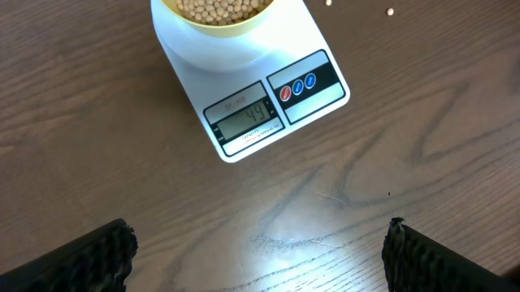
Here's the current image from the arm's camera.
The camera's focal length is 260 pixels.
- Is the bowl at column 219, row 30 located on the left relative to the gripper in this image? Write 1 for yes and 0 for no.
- 1
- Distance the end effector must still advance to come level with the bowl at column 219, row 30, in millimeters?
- Around 168 mm to go.
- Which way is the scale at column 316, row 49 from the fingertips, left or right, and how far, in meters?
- About 0.056 m to the right, I think.
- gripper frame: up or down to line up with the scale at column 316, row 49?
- Move up.
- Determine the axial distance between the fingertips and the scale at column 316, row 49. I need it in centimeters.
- 21.7 cm more.
